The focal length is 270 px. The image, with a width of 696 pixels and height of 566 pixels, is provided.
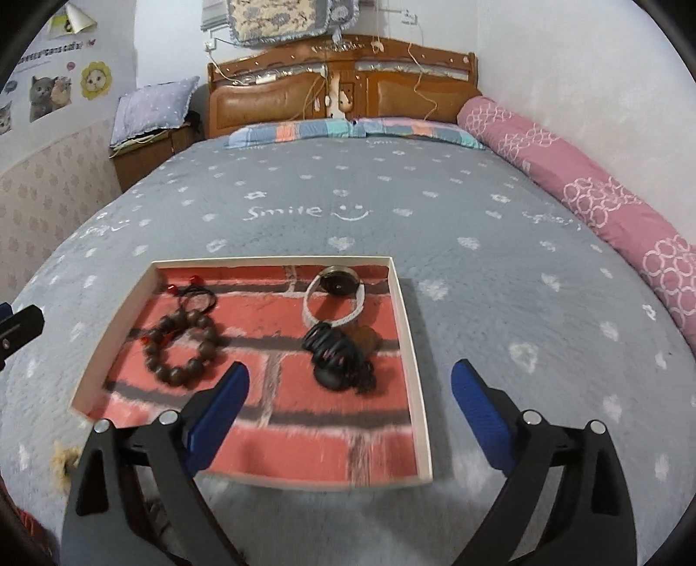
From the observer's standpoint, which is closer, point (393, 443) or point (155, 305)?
point (393, 443)

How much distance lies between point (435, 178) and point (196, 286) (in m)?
0.630

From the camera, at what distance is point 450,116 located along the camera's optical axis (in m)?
1.294

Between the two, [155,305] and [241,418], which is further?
[155,305]

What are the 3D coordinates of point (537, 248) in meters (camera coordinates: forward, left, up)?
(0.392, -0.336, 0.067)

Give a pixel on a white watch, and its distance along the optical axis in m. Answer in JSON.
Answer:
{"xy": [333, 296], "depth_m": 0.303}

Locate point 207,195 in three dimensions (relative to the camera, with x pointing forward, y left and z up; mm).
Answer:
(593, 365, 233)

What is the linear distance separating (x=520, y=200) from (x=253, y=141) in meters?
1.124

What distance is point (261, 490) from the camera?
14.7 cm

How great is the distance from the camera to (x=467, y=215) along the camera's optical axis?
483 mm

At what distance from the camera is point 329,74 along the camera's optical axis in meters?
1.250

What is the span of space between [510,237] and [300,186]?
0.467 metres

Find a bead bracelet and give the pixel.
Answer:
[183, 348]

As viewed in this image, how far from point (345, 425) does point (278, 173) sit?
26.82 inches

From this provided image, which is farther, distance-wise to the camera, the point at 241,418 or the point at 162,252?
the point at 162,252

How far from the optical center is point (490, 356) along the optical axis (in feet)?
0.777

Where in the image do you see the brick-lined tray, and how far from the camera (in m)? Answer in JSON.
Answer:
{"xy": [407, 348], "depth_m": 0.224}

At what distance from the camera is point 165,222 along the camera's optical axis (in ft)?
1.591

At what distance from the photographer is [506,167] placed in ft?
2.843

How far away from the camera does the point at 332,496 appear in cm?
14.8
